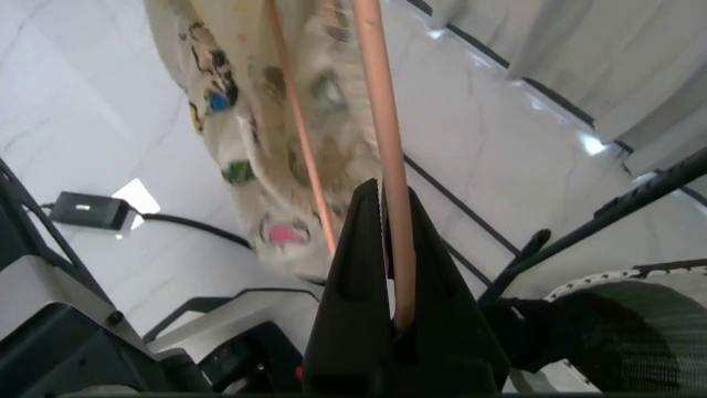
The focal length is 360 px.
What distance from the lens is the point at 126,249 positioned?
3.519ft

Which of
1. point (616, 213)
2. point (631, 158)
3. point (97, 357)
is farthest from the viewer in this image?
point (631, 158)

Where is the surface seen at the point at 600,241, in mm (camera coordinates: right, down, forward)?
(812, 137, 1141)

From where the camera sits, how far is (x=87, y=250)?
3.509 feet

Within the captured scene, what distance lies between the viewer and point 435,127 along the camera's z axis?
1315mm

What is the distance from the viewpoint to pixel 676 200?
3.942 feet

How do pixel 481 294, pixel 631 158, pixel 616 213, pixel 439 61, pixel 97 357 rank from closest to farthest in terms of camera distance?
pixel 97 357 < pixel 616 213 < pixel 481 294 < pixel 631 158 < pixel 439 61

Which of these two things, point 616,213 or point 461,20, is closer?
point 616,213

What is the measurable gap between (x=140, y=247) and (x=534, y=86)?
59.41 inches

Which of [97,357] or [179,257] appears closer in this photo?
[97,357]

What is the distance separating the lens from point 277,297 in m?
0.791

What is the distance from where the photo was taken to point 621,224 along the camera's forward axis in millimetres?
1164

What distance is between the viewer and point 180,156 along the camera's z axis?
122.4 centimetres

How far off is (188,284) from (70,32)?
1.251m

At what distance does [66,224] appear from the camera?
1.090 meters

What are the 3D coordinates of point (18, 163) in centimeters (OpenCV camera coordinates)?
(-112.1, -12.3, 118.0)

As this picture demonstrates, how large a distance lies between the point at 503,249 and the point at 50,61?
1.834 m

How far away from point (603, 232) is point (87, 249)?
163.6cm

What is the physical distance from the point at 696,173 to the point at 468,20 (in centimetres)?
118.4

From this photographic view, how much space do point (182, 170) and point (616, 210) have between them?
1196 millimetres

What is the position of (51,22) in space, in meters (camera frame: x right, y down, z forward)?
(-1.268, -0.749, 1.483)

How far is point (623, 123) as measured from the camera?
3.866 ft

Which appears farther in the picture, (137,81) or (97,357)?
(137,81)
